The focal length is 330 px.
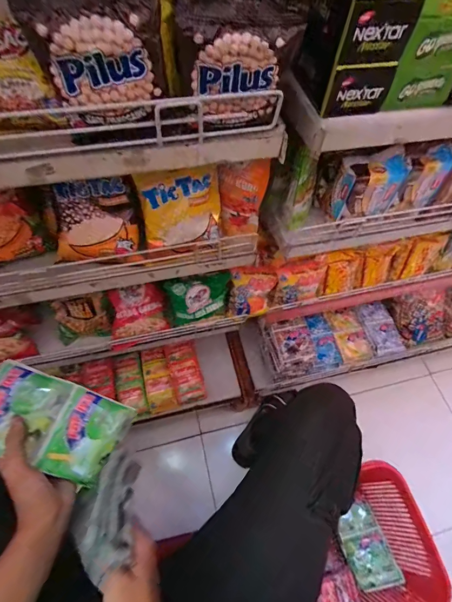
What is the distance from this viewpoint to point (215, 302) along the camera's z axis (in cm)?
66.7

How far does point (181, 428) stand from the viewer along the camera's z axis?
951 mm

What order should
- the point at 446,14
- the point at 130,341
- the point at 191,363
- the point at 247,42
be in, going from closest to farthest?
the point at 247,42, the point at 446,14, the point at 130,341, the point at 191,363

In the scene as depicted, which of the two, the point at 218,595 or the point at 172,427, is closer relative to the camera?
the point at 218,595

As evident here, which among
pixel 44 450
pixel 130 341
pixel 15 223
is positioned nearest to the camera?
pixel 44 450

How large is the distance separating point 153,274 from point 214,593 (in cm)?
41.3

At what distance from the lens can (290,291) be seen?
66.9cm

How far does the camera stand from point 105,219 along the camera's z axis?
43.9 cm

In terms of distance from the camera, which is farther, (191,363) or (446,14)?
(191,363)

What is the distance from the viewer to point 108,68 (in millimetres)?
258

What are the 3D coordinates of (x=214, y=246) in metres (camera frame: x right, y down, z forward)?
(-0.017, -0.080, 0.479)

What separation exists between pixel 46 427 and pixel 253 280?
43.0 cm

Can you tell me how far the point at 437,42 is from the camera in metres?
0.32

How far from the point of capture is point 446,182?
1.636ft

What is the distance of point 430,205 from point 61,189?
557 millimetres

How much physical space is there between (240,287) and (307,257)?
5.82 inches

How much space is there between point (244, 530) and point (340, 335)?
2.009 ft

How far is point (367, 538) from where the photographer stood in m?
0.79

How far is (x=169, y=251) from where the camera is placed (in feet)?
1.52

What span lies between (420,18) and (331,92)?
0.09 m

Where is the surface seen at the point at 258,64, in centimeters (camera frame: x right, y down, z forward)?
(2.7, -20.0, 27.5)

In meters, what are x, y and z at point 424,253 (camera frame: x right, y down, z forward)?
(0.442, -0.106, 0.724)

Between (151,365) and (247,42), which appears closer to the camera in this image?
(247,42)
